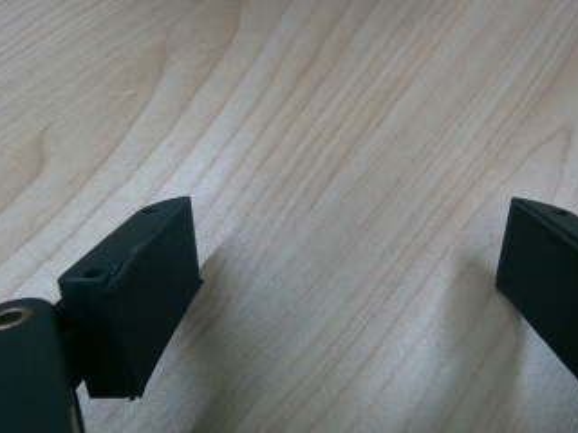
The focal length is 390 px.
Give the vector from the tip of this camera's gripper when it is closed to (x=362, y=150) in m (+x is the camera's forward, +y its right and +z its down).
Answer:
(0.008, 0.004, -0.022)

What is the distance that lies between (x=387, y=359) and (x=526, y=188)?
6.5cm

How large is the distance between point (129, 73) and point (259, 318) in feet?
0.319

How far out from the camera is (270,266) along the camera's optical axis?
10.4cm

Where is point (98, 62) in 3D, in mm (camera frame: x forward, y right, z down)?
(141, -66, -54)

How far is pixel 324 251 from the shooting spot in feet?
0.343

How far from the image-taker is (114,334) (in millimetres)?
64

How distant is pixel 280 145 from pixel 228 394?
71 millimetres

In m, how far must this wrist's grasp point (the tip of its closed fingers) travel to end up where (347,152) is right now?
0.023

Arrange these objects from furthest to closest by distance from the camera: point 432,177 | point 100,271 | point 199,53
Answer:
point 199,53
point 432,177
point 100,271

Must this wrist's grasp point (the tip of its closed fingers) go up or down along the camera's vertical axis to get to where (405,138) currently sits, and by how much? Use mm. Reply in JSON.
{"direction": "up", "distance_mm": 26}

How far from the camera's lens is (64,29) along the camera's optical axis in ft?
0.492

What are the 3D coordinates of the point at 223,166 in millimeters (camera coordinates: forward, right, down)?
(119, -19, -15)

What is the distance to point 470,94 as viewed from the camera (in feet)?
0.413

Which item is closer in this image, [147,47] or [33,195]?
[33,195]

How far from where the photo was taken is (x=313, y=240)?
10.6 centimetres

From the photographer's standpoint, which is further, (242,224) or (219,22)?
(219,22)

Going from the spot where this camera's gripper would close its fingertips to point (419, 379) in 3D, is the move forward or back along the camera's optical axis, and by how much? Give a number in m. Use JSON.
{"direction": "back", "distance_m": 0.022}

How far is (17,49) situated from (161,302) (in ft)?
0.416

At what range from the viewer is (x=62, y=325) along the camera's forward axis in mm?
64

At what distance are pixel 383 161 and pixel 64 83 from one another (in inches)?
4.34

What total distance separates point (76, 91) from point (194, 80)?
39mm

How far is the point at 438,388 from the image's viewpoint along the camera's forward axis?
0.088m

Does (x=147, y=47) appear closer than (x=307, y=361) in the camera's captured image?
No

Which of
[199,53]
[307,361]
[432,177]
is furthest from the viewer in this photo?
[199,53]

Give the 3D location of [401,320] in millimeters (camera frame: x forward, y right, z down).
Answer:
(95, 28, 26)

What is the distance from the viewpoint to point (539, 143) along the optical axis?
0.116 m
